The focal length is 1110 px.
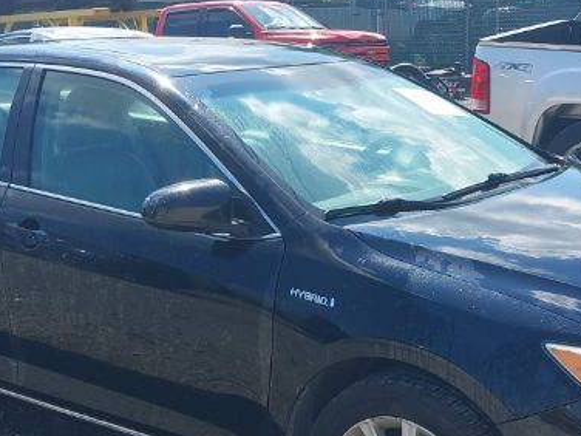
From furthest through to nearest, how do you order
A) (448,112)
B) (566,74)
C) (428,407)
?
(566,74) > (448,112) > (428,407)

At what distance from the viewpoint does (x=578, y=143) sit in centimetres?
858

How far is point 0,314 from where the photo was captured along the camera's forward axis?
14.3 feet

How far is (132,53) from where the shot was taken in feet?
14.7

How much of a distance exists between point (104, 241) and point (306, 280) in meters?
0.89

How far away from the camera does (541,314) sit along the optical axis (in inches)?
120

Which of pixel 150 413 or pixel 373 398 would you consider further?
pixel 150 413

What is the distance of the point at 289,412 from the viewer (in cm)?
350

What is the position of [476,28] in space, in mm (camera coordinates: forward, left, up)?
(21851, -3638, 3682)

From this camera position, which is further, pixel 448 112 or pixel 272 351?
pixel 448 112

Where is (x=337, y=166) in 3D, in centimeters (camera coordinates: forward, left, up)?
(394, -17, 18)

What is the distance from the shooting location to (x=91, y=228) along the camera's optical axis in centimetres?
402

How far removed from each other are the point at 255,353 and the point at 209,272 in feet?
1.04

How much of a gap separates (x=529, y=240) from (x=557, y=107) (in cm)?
540

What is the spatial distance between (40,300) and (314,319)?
1290mm

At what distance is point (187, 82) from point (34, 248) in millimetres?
843

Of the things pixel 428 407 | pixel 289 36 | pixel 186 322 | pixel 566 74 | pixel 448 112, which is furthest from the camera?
pixel 289 36

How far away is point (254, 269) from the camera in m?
3.57

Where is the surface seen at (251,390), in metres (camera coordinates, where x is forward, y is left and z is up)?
(3.60, 0.13, -0.56)

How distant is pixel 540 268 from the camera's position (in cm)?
327

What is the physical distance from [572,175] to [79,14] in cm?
1752

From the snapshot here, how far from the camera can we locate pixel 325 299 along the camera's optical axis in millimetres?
3380

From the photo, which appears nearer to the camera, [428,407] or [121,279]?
[428,407]
